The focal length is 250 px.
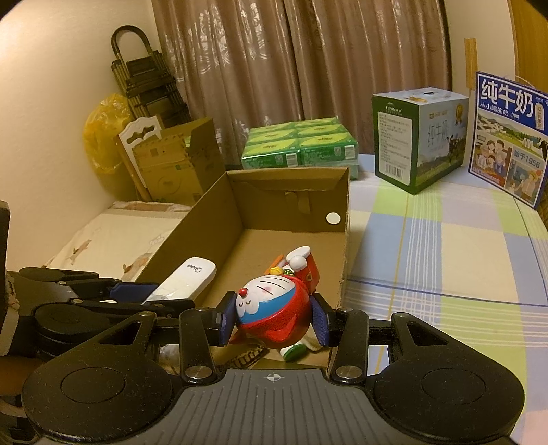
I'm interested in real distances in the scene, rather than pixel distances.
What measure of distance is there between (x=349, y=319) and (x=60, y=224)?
1.69m

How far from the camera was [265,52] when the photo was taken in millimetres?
1256

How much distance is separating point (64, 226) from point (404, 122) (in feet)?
5.65

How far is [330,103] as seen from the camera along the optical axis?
133.5cm

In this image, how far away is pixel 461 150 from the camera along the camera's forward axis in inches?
20.51

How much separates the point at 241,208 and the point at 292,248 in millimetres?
122

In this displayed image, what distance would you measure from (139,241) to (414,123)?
1.14 m

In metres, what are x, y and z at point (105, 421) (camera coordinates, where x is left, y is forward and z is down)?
(0.034, 0.033, 0.038)

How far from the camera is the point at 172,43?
4.596ft

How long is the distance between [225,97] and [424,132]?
151.9cm

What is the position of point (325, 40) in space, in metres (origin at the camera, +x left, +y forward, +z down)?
(-0.278, 1.074, -1.071)

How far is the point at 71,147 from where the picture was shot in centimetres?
110.0

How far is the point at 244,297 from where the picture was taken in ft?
0.40

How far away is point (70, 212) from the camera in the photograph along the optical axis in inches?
46.96

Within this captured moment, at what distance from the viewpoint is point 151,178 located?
1250mm

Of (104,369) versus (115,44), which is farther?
(115,44)

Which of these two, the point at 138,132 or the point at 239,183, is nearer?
the point at 239,183

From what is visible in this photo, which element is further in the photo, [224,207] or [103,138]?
[103,138]

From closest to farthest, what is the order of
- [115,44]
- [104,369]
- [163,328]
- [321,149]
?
[104,369], [163,328], [321,149], [115,44]

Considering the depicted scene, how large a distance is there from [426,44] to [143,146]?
162.4 centimetres

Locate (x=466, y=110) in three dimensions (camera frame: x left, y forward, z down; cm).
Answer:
(-49.3, 45.7, -32.4)

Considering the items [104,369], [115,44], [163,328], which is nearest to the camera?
[104,369]

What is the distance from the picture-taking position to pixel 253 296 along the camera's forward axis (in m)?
0.12
